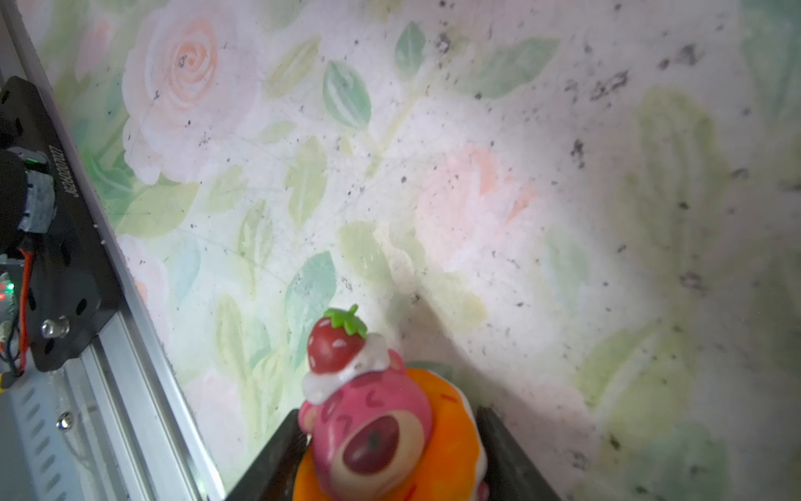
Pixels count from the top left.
Check the distance from my fingertips to the pink pig. Round it. Reply in plain English. My estimate: 3 cm.
